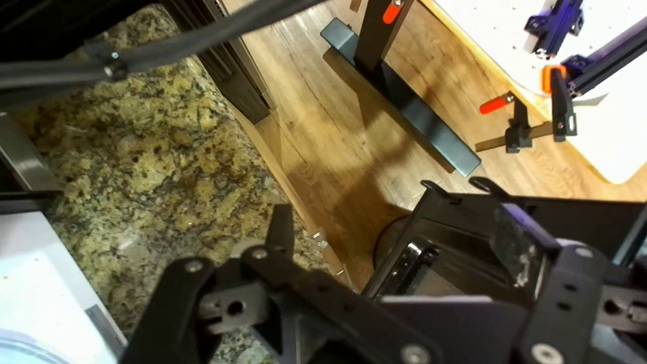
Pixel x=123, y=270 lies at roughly 41.5 cm from the camera.
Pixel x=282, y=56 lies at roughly 129.1 cm from the camera.
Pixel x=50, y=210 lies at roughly 40.5 cm from the camera.
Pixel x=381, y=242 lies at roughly 128.4 cm from the camera.
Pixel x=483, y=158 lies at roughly 132.0 cm from the camera.
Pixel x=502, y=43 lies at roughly 54.1 cm from the camera.
